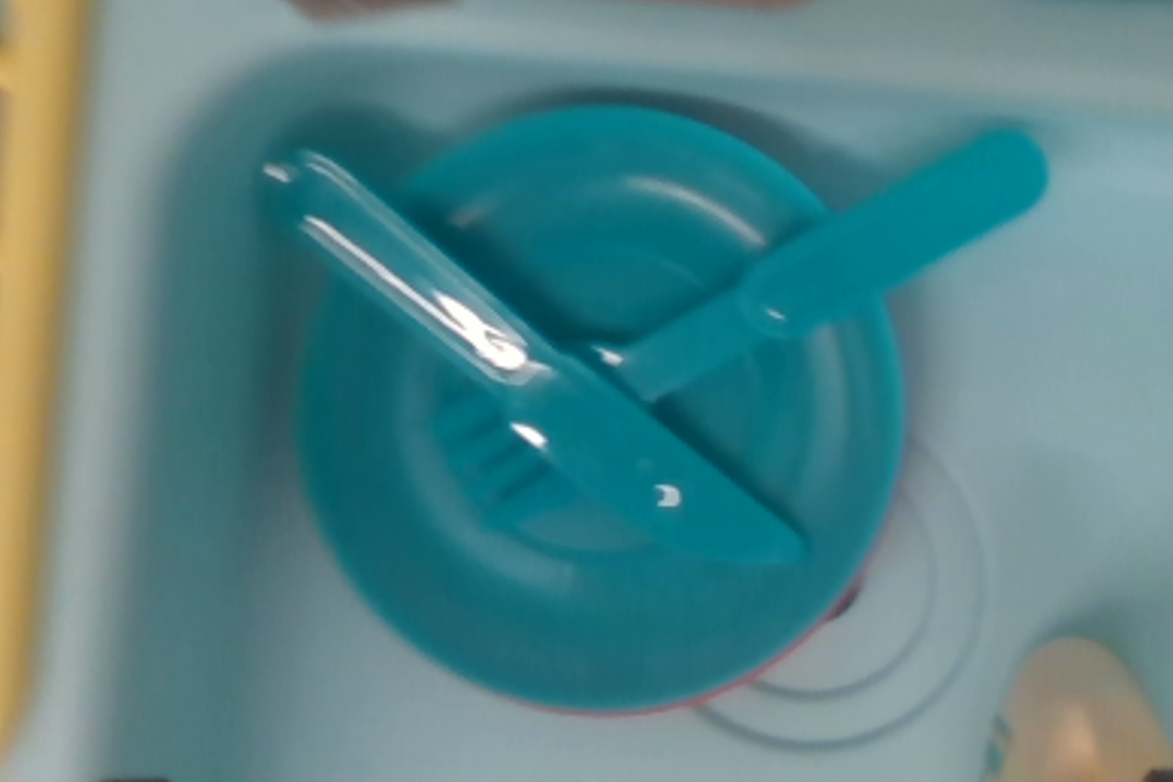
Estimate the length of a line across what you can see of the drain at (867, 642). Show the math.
Real size: about 5.0 cm
Opposite edges: (787, 744), (969, 514)
Size in pixels = sqrt((969 - 787)^2 + (744 - 514)^2) = 293 px
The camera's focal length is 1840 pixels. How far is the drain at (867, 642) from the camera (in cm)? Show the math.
Distance = focal length * real size / size in pixels = 1840 * 5.0 / 293 = 31.4 cm
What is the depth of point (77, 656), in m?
0.254
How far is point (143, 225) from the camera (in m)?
0.252
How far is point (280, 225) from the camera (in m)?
0.293
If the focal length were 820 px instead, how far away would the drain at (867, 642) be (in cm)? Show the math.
Distance = focal length * real size / size in pixels = 820 * 5.0 / 293 = 14.0 cm
